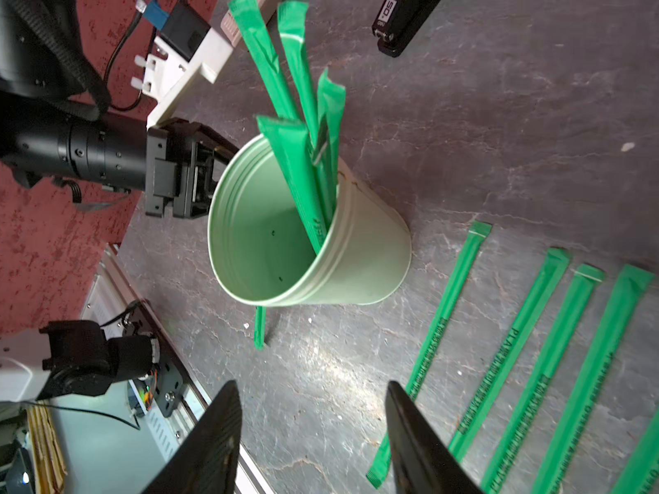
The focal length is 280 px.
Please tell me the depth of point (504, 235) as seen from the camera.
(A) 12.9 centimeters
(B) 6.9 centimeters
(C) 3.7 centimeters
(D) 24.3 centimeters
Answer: D
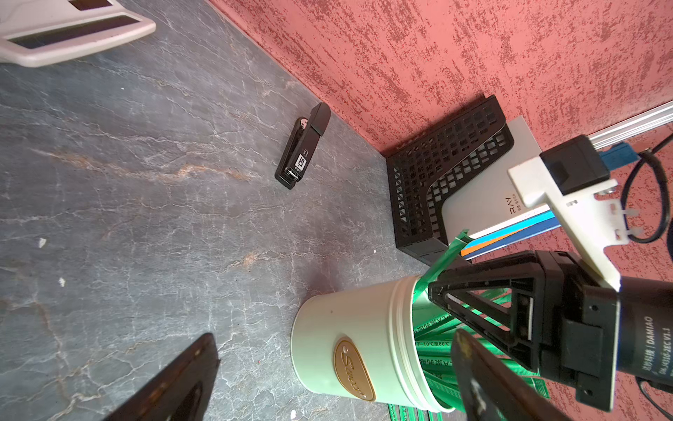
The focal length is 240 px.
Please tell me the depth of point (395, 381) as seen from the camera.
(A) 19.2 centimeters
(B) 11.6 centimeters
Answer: A
